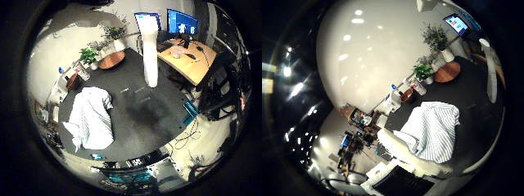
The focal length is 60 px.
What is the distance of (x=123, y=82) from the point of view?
37.9cm

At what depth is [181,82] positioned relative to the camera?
1.074m

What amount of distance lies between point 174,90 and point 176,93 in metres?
0.020

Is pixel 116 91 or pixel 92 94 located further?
pixel 116 91

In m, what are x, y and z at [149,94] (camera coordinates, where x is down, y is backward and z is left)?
(0.058, -0.304, -0.053)

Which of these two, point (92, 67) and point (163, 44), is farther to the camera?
point (163, 44)

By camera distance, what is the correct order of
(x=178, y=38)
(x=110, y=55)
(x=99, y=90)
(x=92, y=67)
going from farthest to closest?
(x=178, y=38) → (x=110, y=55) → (x=92, y=67) → (x=99, y=90)

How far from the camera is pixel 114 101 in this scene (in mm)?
305

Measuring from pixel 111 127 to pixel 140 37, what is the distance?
0.954m

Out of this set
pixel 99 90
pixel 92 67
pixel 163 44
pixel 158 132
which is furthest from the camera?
pixel 163 44

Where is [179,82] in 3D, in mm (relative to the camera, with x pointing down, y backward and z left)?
(-15, -1086, -816)

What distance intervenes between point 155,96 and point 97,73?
52.2 centimetres

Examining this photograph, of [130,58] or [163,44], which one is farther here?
[163,44]

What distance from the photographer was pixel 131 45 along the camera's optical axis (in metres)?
0.740

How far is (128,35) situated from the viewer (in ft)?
2.061

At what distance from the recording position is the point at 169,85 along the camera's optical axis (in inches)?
12.41

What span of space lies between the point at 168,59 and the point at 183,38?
756 millimetres

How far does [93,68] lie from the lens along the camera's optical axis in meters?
0.490

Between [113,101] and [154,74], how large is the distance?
0.816ft

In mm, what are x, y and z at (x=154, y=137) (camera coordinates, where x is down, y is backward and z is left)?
(215, -184, -61)

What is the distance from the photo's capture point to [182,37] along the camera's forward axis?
72.7 cm

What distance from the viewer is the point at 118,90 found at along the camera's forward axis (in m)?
0.345

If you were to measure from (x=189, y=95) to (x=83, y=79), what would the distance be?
1644 millimetres
